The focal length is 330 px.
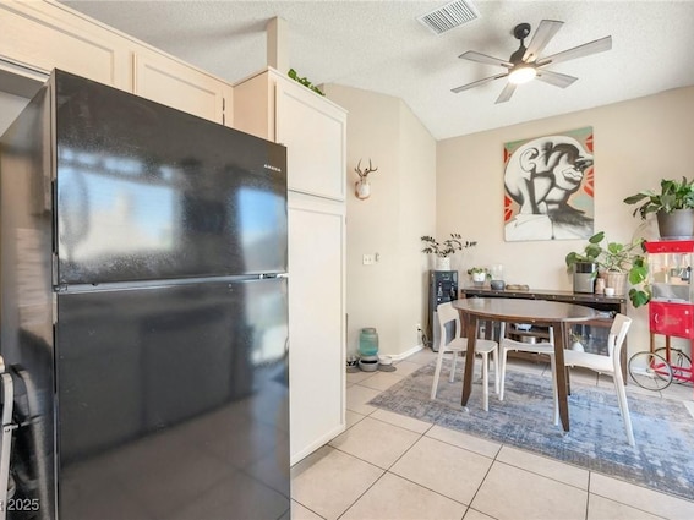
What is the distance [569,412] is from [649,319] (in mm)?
1443

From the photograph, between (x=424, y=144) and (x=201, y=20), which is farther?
(x=424, y=144)

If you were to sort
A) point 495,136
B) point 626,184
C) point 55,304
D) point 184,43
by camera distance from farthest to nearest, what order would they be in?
1. point 495,136
2. point 626,184
3. point 184,43
4. point 55,304

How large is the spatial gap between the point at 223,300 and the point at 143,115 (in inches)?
24.8

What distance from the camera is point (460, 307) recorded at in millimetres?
2707

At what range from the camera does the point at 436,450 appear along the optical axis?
2.10m

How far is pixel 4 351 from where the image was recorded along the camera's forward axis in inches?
53.0

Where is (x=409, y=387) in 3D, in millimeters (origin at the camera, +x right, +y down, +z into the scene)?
(596, 1200, 3097)

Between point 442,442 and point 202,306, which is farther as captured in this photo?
point 442,442

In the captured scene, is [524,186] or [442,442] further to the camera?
[524,186]

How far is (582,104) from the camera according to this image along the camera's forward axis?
3.57m

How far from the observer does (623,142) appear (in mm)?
3442

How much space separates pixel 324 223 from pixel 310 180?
269 millimetres

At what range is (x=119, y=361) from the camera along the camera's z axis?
96 cm

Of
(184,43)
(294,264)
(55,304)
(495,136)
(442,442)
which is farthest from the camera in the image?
(495,136)

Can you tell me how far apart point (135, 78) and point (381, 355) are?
330 cm

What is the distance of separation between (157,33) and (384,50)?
1.76 meters

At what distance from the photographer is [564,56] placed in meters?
2.32

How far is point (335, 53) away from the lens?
2875mm

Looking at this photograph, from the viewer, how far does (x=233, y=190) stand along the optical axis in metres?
1.25

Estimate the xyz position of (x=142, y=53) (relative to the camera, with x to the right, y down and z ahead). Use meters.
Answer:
(-0.94, -0.95, 1.58)

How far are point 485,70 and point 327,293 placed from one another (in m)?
2.67

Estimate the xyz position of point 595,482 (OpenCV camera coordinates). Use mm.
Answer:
(1365, 1221, 1751)
